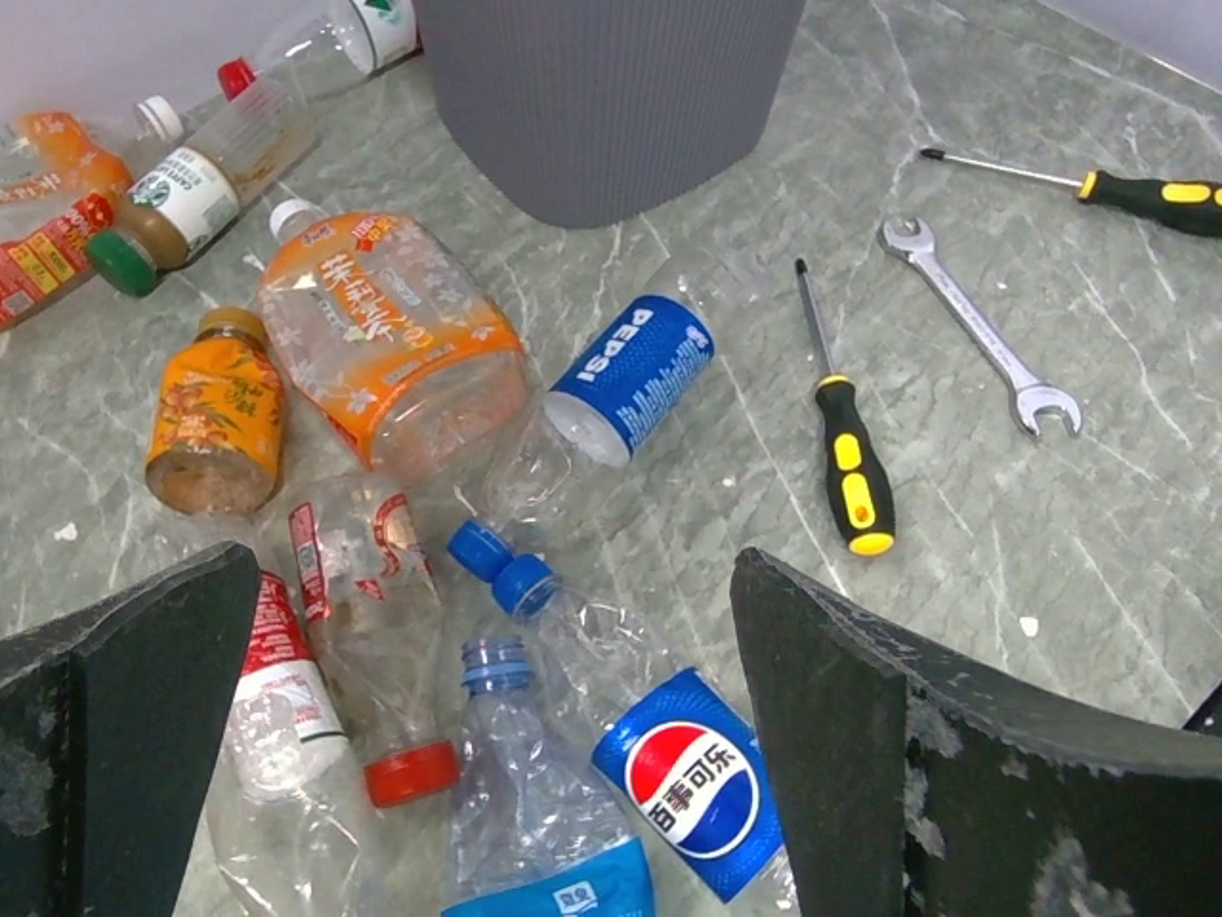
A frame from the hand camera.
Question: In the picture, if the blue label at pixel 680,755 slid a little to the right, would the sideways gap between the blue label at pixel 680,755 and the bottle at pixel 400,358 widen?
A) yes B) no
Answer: A

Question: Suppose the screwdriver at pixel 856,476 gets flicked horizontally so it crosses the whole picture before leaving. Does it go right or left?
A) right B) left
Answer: B

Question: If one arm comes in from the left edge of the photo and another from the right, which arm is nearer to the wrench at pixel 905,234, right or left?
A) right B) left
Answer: A

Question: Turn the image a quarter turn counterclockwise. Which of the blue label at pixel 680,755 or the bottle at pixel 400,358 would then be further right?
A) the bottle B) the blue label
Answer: B

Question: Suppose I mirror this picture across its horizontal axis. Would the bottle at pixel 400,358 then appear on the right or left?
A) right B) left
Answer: B

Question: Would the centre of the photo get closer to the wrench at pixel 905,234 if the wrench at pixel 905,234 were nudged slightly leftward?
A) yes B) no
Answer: A

